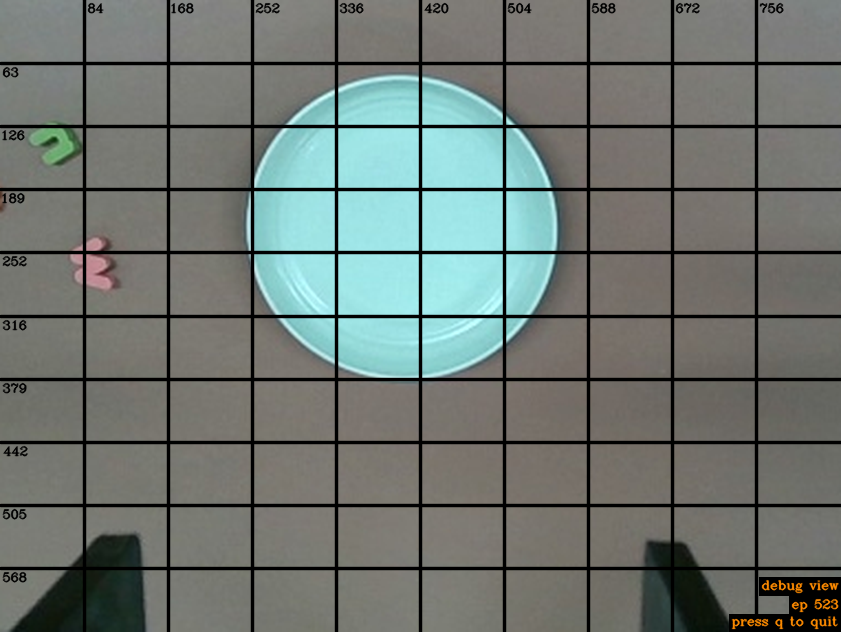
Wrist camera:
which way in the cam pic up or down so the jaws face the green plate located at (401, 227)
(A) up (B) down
(A)
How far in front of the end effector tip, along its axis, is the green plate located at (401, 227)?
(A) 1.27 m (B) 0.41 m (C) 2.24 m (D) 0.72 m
(B)
